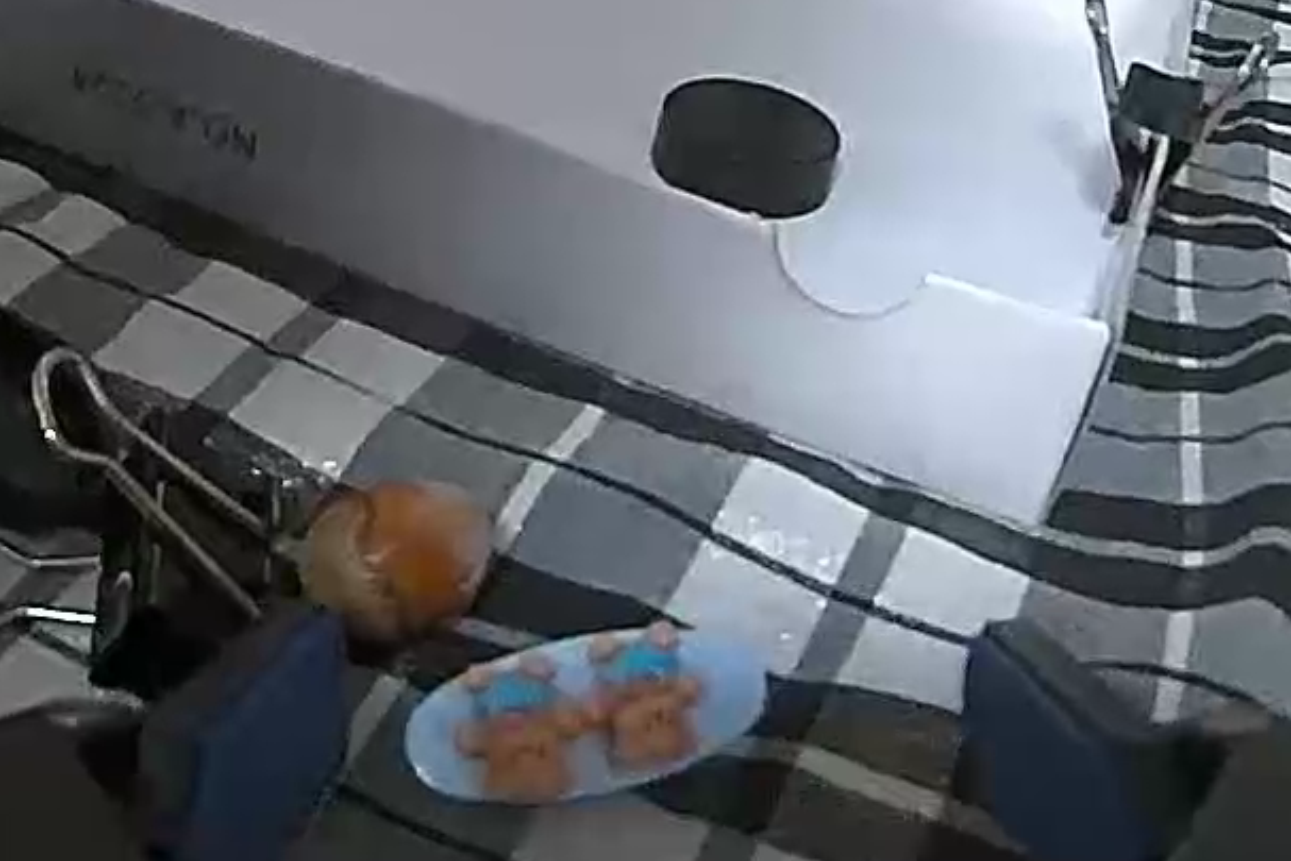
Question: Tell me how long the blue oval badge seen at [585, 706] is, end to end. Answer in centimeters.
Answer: about 4cm

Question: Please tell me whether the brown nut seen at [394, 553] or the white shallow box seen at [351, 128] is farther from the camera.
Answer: the white shallow box

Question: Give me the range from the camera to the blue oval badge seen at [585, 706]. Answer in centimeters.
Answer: about 16cm

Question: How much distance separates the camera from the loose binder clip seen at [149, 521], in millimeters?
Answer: about 165mm

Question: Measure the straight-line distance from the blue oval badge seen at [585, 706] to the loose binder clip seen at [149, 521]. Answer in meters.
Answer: about 0.05m

